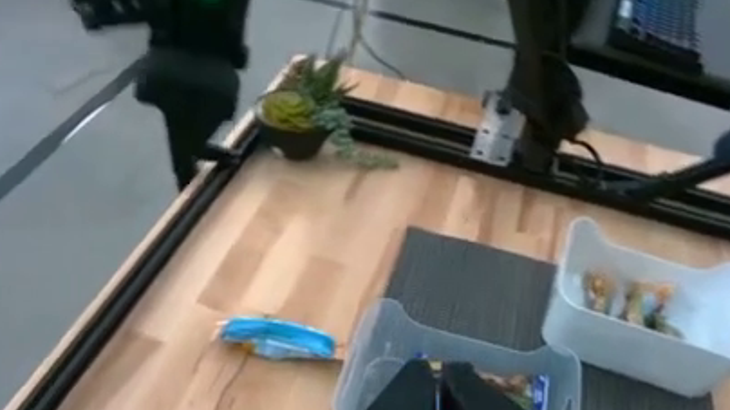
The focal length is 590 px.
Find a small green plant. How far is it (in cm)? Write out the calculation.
Location: (311, 80)
Edge pixels: (305, 59), (355, 163)
Apparent size = √((355 - 305)² + (163 - 59)²) = 115 px
True size ≈ 14.6 cm
Depth = focal length · true size / apparent size = 590 · 14.6 / 115 = 74.9 cm
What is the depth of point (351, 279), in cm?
65.4
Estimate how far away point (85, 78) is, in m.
2.300
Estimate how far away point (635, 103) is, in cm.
240.8
